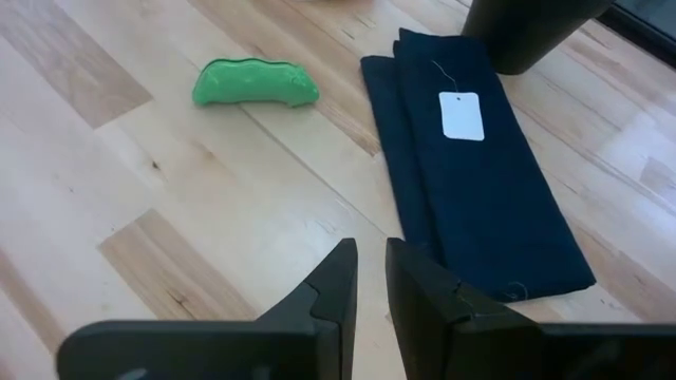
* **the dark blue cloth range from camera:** 0.251 m
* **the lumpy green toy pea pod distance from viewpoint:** 0.251 m
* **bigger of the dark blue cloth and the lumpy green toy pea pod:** the dark blue cloth
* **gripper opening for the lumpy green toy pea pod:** 0.031 m
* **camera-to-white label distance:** 0.299 m
